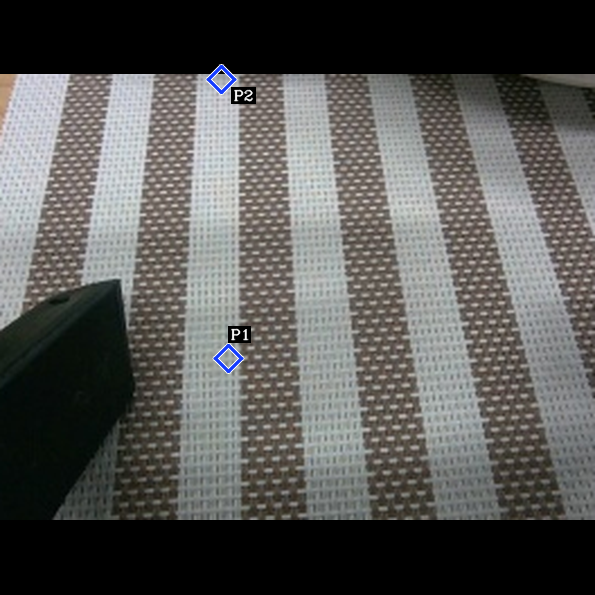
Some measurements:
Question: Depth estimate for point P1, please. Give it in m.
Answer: The z-distance from the camera to point P1 is 0.099 m.

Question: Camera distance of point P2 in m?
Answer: The camera sees point P2 at a depth of 0.129 m.

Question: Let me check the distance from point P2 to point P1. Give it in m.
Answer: distance from point P2 to point P1 is roughly 0.076 m

